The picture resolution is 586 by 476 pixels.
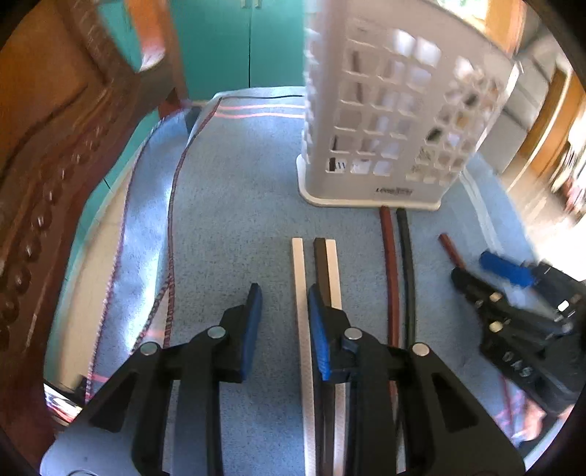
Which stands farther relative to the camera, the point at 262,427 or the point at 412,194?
the point at 412,194

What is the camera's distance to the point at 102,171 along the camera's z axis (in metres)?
0.091

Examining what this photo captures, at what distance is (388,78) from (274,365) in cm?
16.1

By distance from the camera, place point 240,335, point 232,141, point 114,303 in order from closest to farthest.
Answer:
point 240,335, point 114,303, point 232,141

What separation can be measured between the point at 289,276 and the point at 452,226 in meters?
0.157

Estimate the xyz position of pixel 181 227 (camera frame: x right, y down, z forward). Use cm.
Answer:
(-6.6, -0.6, 13.6)

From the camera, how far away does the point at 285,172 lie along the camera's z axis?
0.589ft

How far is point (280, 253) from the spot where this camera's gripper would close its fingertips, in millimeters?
26

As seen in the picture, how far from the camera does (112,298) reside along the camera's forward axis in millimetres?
110

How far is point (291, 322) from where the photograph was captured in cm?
11.8

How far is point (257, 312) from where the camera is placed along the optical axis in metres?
0.107

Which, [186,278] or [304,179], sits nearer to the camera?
[186,278]

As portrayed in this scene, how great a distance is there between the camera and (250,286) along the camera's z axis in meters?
0.126

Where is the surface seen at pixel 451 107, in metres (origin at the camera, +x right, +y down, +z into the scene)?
(0.102, -0.078, 0.091)

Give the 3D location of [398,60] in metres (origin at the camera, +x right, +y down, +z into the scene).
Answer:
(0.057, -0.087, 0.075)

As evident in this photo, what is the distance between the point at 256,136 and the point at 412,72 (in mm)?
150

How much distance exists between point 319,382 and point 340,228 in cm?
10.3

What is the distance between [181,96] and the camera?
0.192m

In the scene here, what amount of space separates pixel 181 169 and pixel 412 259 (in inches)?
7.40

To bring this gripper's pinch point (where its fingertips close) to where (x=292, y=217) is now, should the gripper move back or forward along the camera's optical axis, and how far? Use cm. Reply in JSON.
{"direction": "forward", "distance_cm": 2.6}

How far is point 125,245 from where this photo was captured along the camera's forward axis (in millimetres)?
131

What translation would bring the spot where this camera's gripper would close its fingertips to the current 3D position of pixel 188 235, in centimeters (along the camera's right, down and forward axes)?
(-6.0, -3.5, 0.4)

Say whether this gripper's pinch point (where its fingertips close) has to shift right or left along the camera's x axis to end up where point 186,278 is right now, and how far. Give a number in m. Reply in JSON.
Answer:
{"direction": "left", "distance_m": 0.056}

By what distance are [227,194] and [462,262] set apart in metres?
0.197

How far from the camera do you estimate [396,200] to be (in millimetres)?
166

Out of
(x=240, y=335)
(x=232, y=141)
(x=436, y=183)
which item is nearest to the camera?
(x=240, y=335)

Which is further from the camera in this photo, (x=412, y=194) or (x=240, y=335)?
(x=412, y=194)
